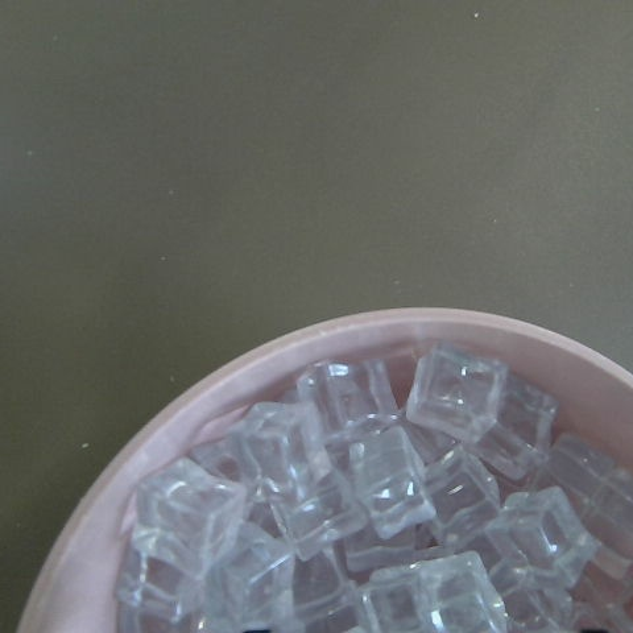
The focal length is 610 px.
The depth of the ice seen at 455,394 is 0.187 m.
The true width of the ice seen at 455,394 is 0.028 m.
